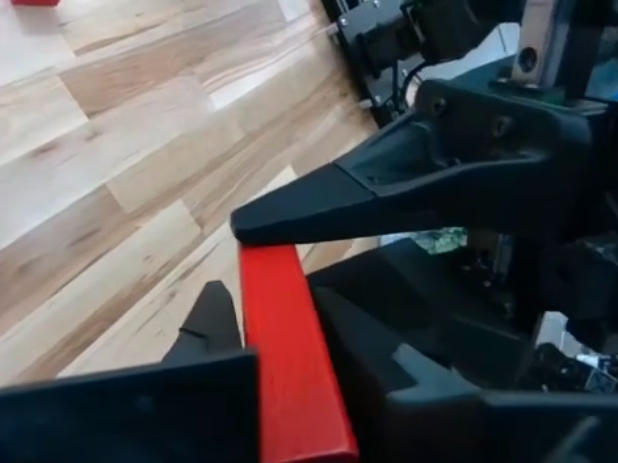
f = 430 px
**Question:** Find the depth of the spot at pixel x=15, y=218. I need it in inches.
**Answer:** about 10.2 inches

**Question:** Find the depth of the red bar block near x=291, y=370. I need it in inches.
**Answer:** about 3.2 inches

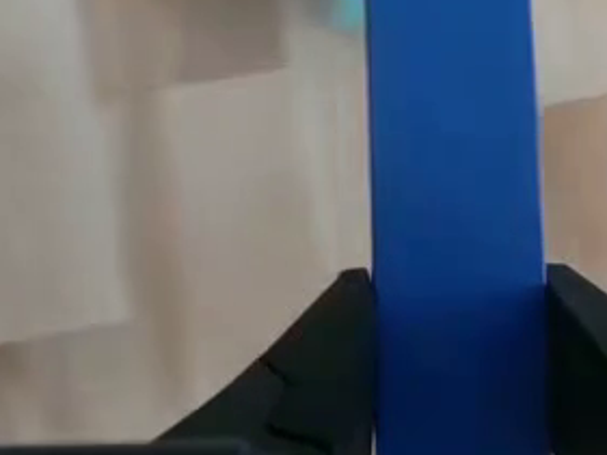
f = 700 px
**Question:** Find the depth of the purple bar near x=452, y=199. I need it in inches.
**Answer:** about 3.6 inches

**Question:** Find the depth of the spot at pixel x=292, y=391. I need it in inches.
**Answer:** about 2.7 inches

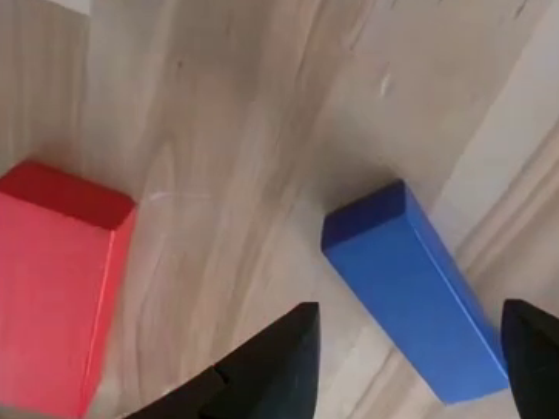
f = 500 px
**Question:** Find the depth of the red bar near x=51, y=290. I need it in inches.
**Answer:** about 5.7 inches

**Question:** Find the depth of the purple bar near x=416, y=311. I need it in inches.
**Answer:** about 5.1 inches

